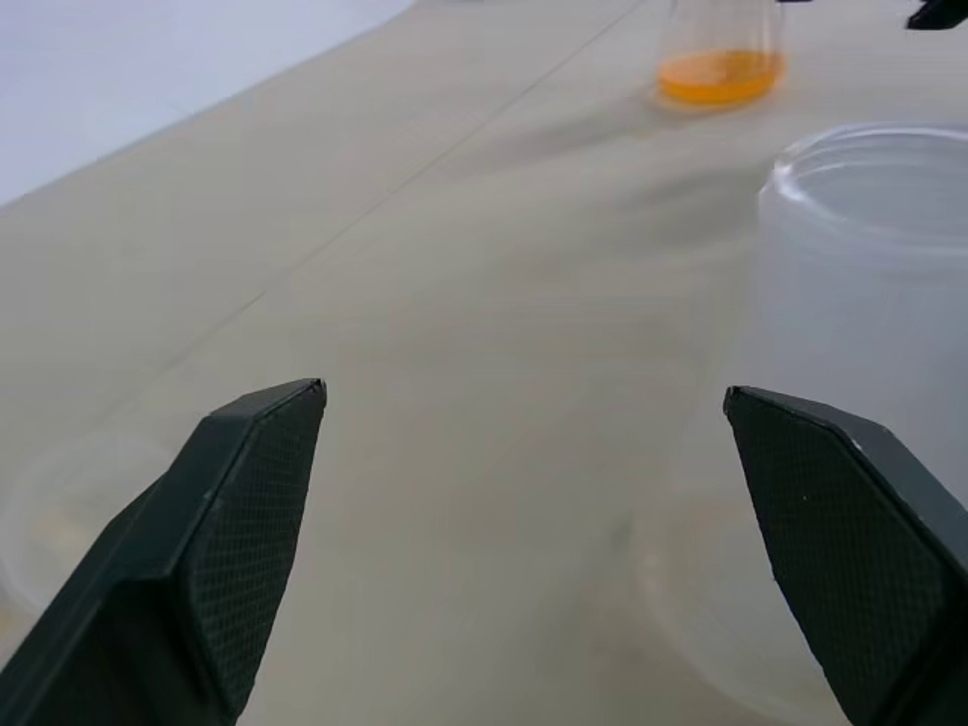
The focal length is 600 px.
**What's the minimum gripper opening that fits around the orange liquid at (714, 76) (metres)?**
~0.04 metres

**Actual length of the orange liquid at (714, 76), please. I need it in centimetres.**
~8 centimetres

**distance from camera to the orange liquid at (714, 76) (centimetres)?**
~41 centimetres

